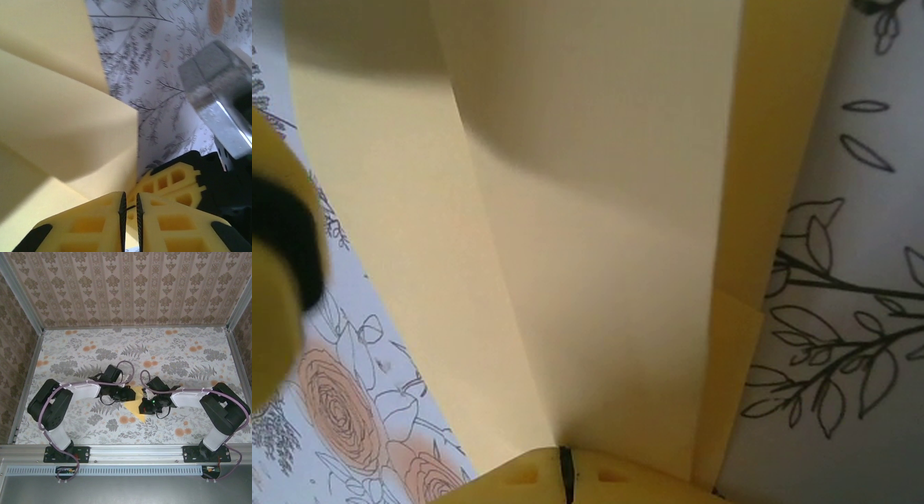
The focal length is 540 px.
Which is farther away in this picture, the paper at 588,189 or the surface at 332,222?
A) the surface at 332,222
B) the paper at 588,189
A)
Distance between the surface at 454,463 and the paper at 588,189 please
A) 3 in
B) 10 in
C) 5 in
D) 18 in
A)
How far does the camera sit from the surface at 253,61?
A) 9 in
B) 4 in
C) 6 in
B)
